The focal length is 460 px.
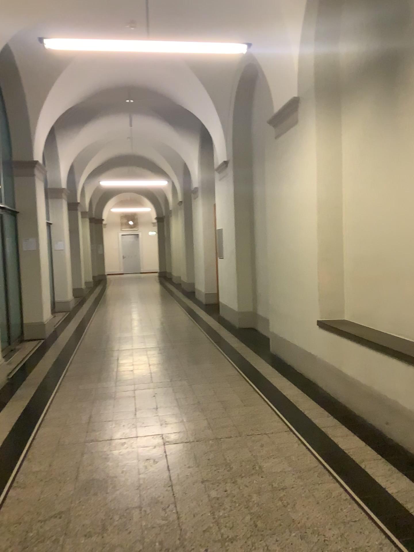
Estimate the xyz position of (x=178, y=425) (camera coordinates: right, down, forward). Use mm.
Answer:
(-224, 1281, 3793)

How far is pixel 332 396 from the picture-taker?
169 inches

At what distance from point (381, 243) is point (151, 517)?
279 cm

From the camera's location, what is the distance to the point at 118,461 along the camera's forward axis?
3.18 metres

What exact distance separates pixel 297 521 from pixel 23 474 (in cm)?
180

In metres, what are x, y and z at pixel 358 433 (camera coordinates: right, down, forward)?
(1.16, 1.25, 3.50)

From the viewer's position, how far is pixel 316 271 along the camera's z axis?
478cm

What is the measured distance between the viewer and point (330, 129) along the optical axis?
457 centimetres

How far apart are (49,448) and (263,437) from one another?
5.25 feet

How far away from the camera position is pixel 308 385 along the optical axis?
4691mm

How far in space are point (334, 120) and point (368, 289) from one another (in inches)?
67.1

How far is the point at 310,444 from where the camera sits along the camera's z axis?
3.35 metres

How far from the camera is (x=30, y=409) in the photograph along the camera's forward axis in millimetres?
4195

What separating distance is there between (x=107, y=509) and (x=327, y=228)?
3290 mm

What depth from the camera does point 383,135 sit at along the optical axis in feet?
12.5

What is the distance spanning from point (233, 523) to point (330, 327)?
7.63 feet

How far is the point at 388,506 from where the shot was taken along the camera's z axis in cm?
255

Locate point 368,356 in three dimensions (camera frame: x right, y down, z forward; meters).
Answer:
(1.34, 0.71, 3.77)

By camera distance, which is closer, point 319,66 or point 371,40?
point 371,40
